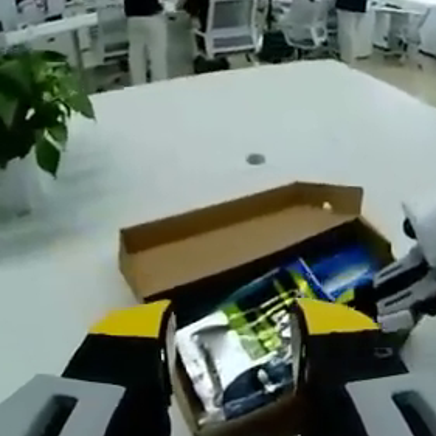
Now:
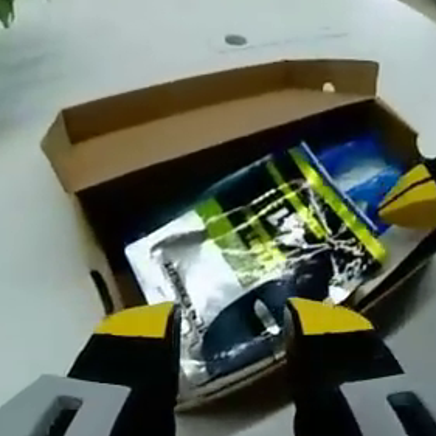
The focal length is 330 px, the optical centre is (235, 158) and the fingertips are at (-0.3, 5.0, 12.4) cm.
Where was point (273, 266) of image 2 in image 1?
[273, 348]
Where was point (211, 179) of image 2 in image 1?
[234, 287]
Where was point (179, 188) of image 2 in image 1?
[211, 294]
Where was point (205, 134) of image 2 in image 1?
[231, 254]
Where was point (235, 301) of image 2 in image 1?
[246, 370]
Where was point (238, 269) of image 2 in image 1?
[249, 349]
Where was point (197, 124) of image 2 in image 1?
[225, 243]
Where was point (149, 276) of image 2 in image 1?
[189, 353]
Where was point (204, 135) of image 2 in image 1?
[230, 255]
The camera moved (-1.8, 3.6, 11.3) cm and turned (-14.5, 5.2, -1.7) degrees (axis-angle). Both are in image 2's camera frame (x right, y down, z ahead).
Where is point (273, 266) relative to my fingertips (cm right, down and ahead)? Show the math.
In image 1: (273, 348)
Lens distortion: too large to triangulate
Depth by eye ≈ 21.8 cm
Right of the camera ≈ 2.6 cm
Down from the camera ≈ 7.4 cm
Offset = (right, down, depth) - fingertips = (2.6, 7.4, 21.8) - (-0.3, 5.0, 12.4) = (2.9, 2.4, 9.4) cm
Would the fingertips close on that exact spot? no
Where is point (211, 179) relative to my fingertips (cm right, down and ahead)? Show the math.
In image 1: (234, 287)
Lens distortion: too large to triangulate
Depth by eye ≈ 26.4 cm
Right of the camera = (x - centre x) × depth / focal length = (211 - 235) × 26.4 / 330 = -1.9 cm
Down from the camera = (y - centre y) × depth / focal length = (179 - 158) × 26.4 / 330 = 1.7 cm
Offset = (right, down, depth) - fingertips = (-1.9, 1.7, 26.4) - (-0.3, 5.0, 12.4) = (-1.6, -3.3, 14.0) cm
Would the fingertips close on that exact spot? no
